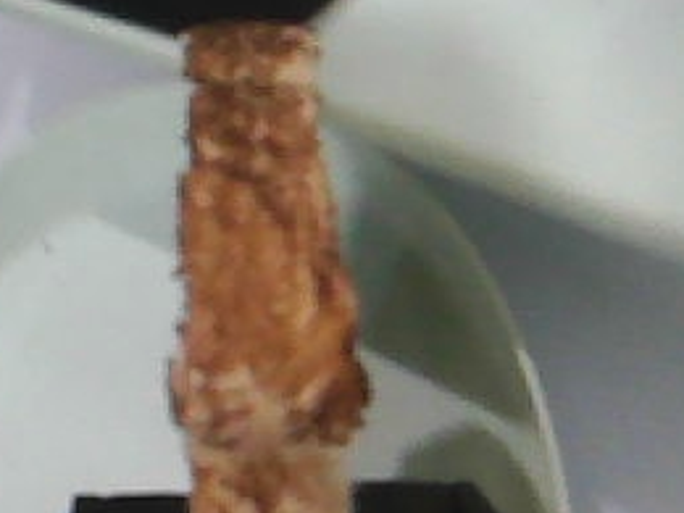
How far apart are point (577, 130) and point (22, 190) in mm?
151

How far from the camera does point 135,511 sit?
0.351 ft

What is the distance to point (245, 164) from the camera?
104 mm

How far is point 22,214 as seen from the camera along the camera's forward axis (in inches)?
11.03

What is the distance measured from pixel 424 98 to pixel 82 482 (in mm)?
131

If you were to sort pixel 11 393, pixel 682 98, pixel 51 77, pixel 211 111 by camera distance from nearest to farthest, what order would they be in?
pixel 211 111 → pixel 682 98 → pixel 11 393 → pixel 51 77

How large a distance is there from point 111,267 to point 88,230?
0.44 inches

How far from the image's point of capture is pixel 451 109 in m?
0.173

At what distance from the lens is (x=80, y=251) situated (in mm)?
281

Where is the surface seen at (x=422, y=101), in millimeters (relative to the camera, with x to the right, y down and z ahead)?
(11, -21, 175)

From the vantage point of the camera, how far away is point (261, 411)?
0.094m

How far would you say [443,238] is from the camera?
21.2 cm

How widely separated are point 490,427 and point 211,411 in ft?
0.425

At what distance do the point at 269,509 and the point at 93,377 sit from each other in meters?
0.181

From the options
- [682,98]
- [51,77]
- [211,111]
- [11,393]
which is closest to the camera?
[211,111]

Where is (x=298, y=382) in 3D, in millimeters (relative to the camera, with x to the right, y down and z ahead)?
(-3, 9, 94)

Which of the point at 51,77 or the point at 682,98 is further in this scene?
the point at 51,77

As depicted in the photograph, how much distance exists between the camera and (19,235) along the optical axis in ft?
0.931

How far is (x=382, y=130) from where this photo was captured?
180 millimetres

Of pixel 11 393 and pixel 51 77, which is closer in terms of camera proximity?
pixel 11 393

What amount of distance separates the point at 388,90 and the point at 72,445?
0.128m

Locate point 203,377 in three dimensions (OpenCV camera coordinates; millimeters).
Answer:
(-10, 9, 94)
